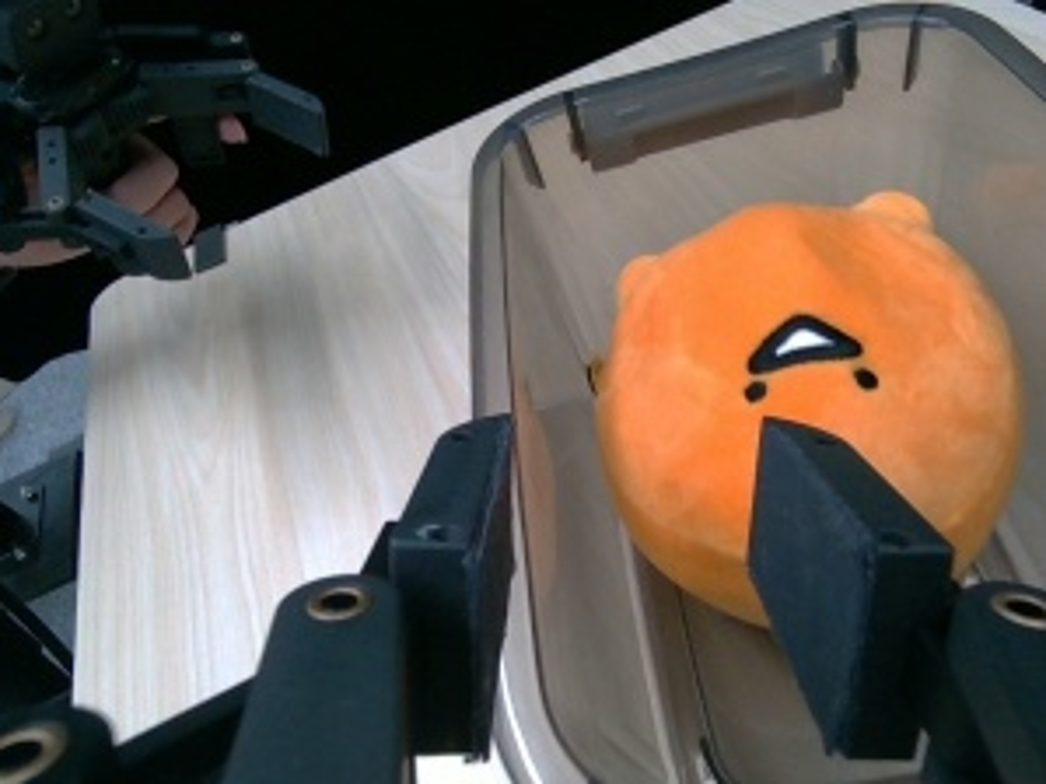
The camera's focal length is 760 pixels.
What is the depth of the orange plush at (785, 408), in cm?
20.2
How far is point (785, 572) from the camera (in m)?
0.093
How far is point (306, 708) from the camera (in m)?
0.055
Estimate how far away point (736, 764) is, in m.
0.237
